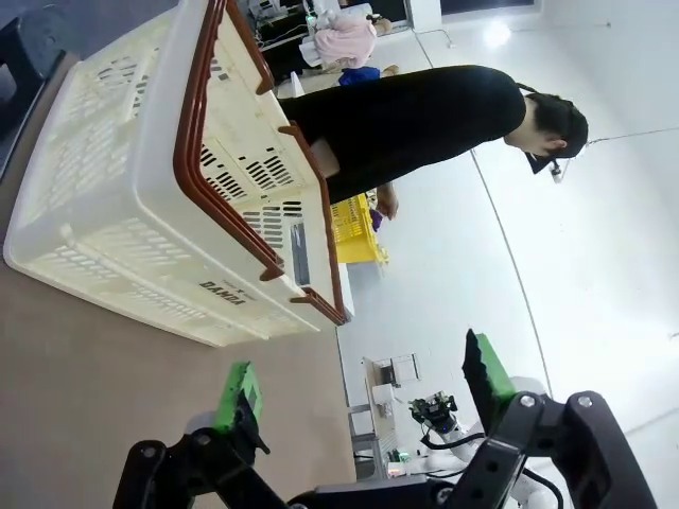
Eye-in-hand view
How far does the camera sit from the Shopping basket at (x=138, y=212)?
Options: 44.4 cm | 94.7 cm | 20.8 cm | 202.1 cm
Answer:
20.8 cm
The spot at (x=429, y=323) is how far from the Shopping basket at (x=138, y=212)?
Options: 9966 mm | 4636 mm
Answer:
4636 mm
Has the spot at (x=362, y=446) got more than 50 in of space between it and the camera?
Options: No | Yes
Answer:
Yes
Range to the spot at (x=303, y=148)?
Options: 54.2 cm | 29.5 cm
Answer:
54.2 cm
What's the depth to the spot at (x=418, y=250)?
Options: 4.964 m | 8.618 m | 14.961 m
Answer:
4.964 m
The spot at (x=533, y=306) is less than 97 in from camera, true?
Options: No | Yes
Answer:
No
